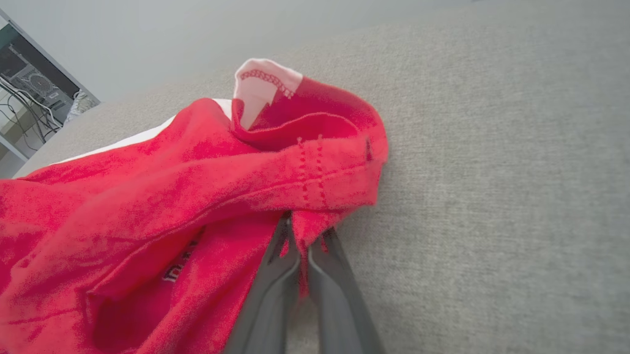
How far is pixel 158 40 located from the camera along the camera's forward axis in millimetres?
632

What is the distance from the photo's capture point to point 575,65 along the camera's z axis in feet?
0.46

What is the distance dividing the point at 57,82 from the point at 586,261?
1.64m

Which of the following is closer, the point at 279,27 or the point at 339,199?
the point at 339,199

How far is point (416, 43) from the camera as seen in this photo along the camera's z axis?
206 mm

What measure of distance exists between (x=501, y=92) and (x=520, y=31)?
5.8 centimetres

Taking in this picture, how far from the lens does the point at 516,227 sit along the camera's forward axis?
0.333 feet

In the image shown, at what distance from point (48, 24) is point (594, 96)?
0.94 metres

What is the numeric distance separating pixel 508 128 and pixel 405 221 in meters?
0.06

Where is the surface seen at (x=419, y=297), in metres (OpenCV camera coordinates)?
(0.034, 0.040, 0.099)

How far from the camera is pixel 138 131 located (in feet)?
0.96

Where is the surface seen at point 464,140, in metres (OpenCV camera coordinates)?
(0.064, -0.015, 0.133)

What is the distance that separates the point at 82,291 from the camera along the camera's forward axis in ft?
0.31

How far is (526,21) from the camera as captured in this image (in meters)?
0.18

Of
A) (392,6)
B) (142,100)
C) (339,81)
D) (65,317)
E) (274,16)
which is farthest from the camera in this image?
(274,16)

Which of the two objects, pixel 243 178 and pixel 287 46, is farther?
pixel 287 46

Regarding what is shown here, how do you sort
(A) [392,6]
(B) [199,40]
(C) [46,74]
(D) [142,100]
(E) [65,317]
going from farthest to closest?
1. (C) [46,74]
2. (B) [199,40]
3. (A) [392,6]
4. (D) [142,100]
5. (E) [65,317]

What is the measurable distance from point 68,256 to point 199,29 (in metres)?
0.61

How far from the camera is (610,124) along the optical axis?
114 millimetres

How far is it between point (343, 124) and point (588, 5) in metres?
0.16

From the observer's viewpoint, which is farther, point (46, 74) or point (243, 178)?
point (46, 74)

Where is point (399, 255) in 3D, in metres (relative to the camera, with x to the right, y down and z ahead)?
(0.031, 0.029, 0.110)

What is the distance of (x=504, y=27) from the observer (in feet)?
0.60
